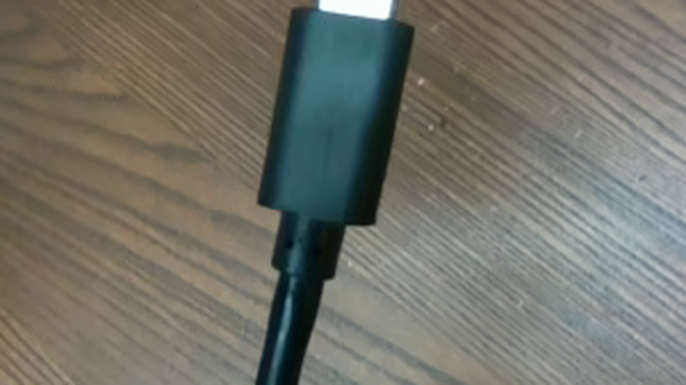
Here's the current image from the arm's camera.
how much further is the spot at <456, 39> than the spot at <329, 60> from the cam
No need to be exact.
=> 9 in
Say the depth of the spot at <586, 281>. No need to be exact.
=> 11 in
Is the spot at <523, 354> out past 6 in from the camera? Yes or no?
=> Yes
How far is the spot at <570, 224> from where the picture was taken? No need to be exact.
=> 12 in
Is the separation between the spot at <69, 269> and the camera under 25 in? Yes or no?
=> Yes
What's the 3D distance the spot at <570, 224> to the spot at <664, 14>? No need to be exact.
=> 3 in
